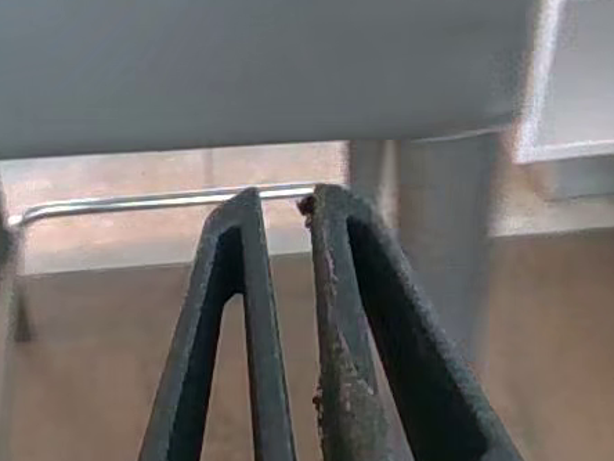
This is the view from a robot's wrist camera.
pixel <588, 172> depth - 1114 millimeters
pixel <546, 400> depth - 912 millimeters
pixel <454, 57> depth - 339 millimeters
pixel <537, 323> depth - 987 millimeters
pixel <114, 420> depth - 892 millimeters
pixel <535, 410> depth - 903 millimeters
